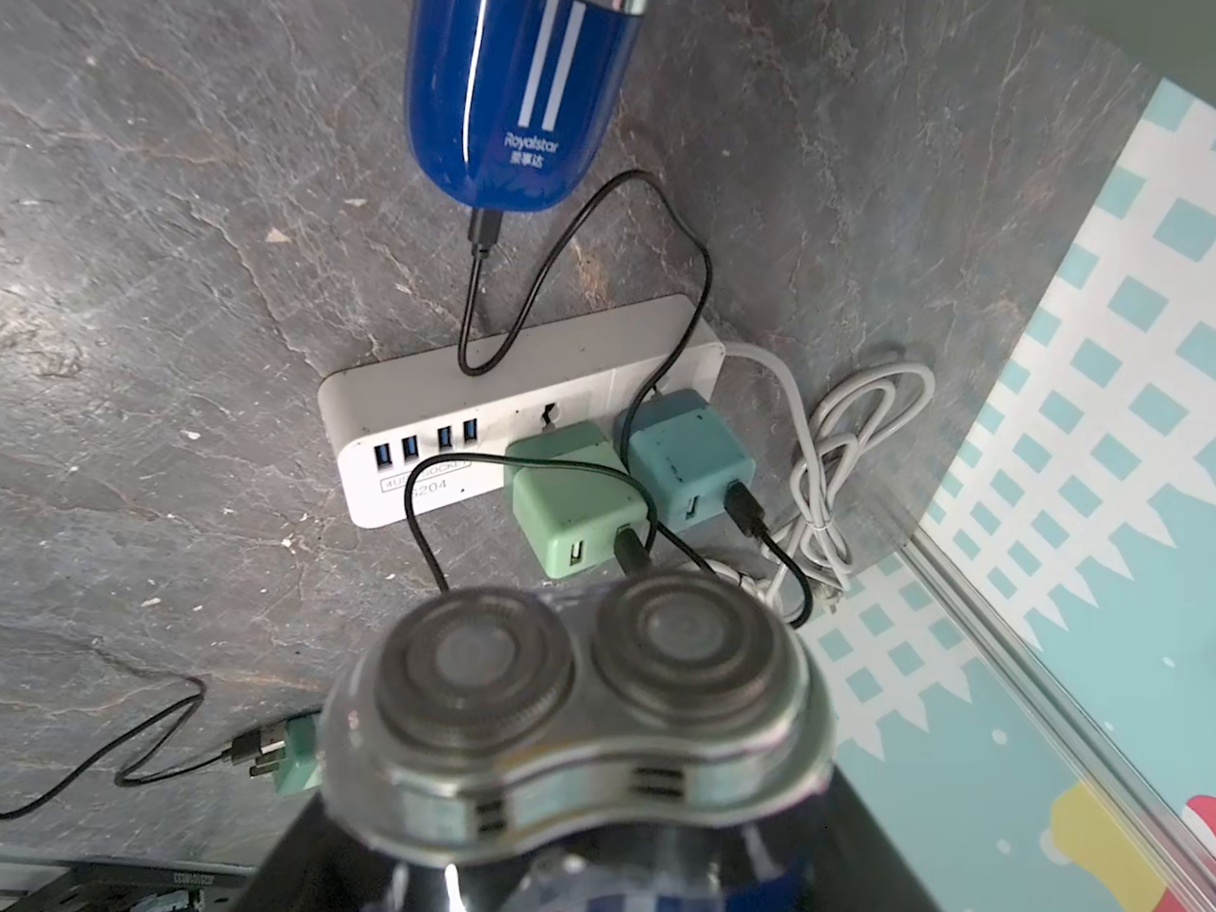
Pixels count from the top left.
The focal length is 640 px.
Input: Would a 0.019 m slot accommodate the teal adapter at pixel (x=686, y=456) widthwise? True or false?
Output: False
